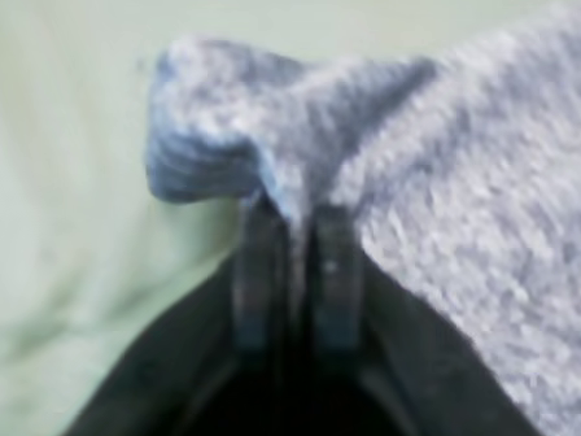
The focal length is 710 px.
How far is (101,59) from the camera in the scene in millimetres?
205

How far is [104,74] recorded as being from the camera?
203 millimetres

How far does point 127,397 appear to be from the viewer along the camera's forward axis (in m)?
0.078

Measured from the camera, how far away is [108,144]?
198 millimetres

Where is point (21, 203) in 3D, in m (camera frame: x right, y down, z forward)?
(-0.074, -0.003, 0.199)

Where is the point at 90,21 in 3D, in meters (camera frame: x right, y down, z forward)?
(-0.056, -0.054, 0.208)

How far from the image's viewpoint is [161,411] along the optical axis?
76 mm

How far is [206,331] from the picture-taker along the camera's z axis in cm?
8.9

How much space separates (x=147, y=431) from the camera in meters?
0.073

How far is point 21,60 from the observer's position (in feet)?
0.686

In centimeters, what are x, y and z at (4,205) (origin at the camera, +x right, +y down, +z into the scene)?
(-7.9, -0.3, 20.0)

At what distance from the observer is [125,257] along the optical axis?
190 millimetres
